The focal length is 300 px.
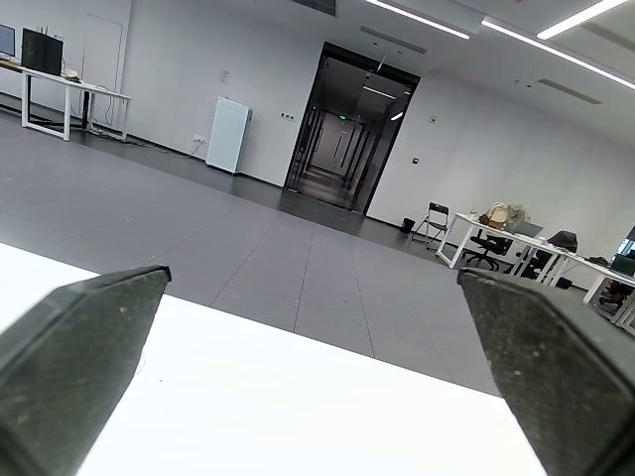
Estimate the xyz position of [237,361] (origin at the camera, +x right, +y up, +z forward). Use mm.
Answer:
(-92, -125, 354)

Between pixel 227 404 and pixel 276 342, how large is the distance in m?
0.118

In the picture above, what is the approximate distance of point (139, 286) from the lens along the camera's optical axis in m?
0.081

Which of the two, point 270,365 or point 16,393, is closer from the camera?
point 16,393

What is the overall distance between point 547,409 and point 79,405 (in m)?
0.096

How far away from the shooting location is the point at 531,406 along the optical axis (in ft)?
0.221

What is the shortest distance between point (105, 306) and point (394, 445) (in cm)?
33.8

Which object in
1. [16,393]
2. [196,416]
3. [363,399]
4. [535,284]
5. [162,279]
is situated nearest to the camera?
[16,393]

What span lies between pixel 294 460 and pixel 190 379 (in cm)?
12.9

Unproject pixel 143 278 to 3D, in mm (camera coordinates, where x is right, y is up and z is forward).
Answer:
(-47, -6, 82)

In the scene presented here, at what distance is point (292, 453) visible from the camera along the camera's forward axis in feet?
0.894

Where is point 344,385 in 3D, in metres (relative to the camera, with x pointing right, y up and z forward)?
(0.036, -0.161, 0.374)

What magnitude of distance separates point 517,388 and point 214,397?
294 mm

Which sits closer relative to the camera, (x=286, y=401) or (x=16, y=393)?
(x=16, y=393)

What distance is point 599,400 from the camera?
50 millimetres

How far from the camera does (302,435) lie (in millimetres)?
292

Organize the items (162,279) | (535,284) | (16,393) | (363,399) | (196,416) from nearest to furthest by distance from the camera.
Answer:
(16,393) → (535,284) → (162,279) → (196,416) → (363,399)

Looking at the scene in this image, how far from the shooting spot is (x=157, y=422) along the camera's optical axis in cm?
25.9

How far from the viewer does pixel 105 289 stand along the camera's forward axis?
0.222 feet

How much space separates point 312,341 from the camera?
437mm

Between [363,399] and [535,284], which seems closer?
[535,284]

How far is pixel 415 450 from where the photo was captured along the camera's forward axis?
320mm

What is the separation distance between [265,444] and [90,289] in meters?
0.265
